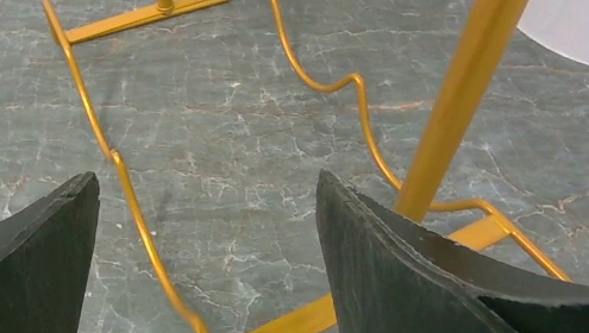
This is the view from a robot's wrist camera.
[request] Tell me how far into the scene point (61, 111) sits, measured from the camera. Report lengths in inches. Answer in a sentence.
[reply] As far as I can tell, point (61, 111) is 13.1 in from the camera.
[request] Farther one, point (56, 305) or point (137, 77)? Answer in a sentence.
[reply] Measured from the camera, the farther of point (56, 305) and point (137, 77) is point (137, 77).
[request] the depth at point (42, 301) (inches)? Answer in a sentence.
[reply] From the lens, point (42, 301) is about 3.7 in away.
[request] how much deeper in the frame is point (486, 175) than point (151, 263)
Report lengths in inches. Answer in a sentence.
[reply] The depth gap between point (151, 263) and the farther point (486, 175) is 2.5 in.
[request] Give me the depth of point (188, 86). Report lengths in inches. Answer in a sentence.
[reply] Looking through the camera, point (188, 86) is about 14.1 in away.
